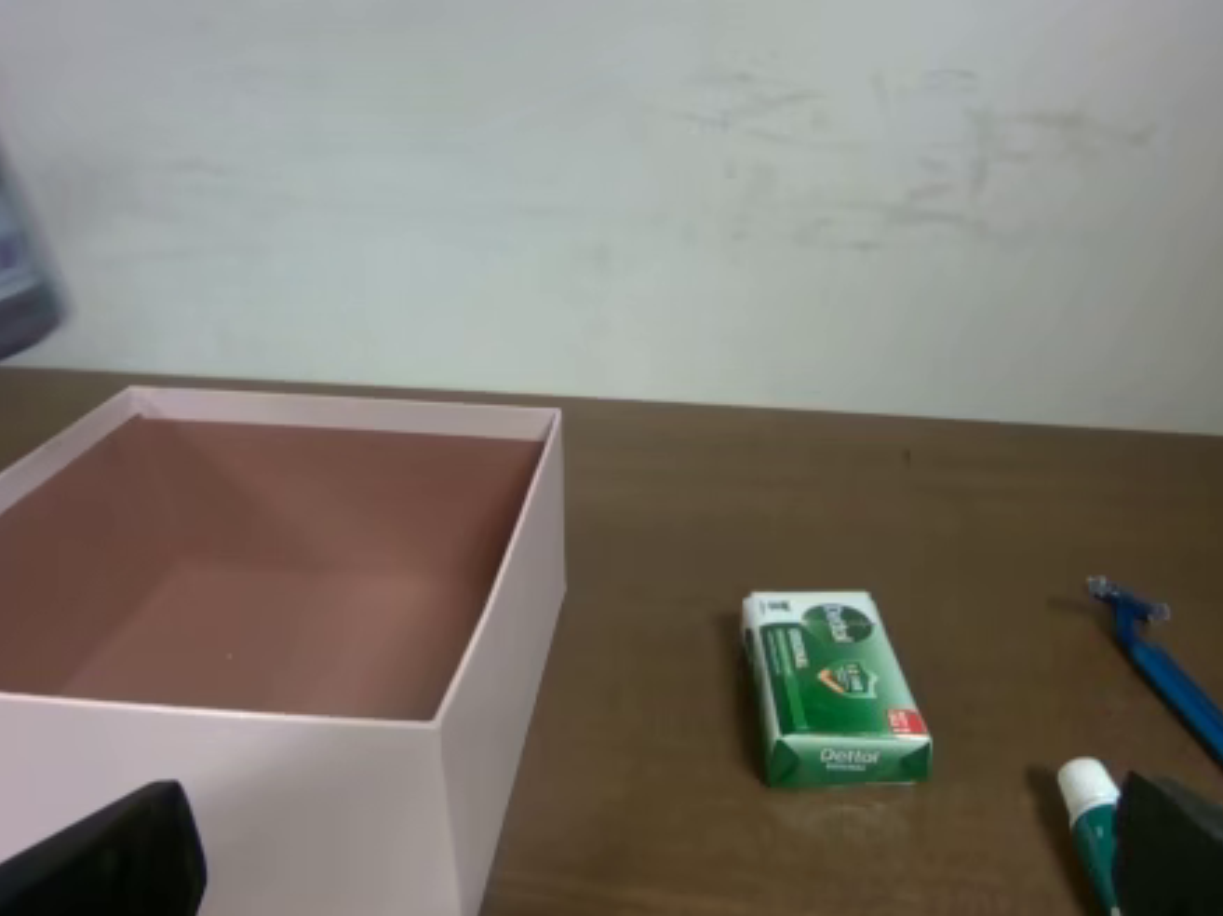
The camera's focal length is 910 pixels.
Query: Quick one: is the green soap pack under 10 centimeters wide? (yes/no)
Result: Yes
